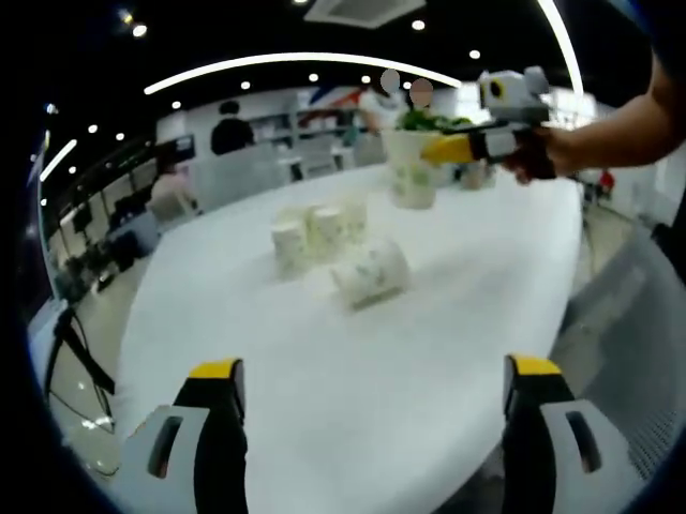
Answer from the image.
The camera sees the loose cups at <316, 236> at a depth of 37.0cm.
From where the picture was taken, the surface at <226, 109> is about 170.6cm away.
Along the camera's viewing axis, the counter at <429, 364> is 21.1cm out.
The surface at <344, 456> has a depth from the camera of 13.6cm.
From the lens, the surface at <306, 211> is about 39.5cm away.
